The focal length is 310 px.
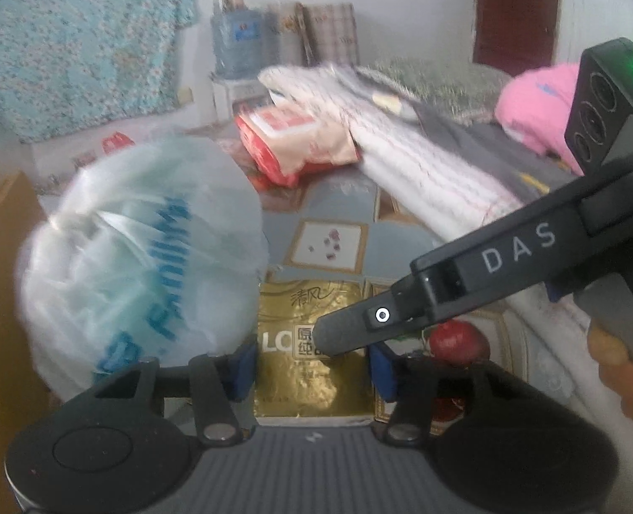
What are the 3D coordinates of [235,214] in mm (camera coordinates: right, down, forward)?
(-58, -30, 218)

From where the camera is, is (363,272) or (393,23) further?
(393,23)

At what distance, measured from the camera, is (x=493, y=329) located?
0.682ft

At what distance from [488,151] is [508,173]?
0.05 m

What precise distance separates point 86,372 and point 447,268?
18.4 centimetres

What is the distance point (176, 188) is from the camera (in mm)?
198

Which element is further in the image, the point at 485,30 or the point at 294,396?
the point at 485,30

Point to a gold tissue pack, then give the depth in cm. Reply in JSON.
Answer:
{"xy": [310, 342], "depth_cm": 13.0}

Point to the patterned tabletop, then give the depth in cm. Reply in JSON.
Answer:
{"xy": [331, 241], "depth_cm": 28.9}

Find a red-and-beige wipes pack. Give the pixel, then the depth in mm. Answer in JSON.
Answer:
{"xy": [297, 145], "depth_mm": 350}

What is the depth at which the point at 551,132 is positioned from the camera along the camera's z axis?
0.38 meters

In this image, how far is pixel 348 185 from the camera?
14.11 inches

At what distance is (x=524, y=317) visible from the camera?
0.21 metres

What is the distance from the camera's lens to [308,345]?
129mm

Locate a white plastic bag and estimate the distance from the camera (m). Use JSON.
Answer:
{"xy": [138, 271], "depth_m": 0.150}

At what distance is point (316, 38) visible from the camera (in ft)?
4.79

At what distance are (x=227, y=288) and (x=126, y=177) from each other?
0.352 ft

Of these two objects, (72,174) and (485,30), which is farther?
(485,30)

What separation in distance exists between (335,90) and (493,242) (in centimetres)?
45.7

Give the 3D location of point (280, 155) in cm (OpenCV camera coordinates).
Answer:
(-4.1, -11.5, 34.1)

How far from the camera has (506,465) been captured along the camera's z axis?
42mm

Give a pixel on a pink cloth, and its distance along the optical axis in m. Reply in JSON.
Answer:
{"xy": [540, 103], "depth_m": 0.388}
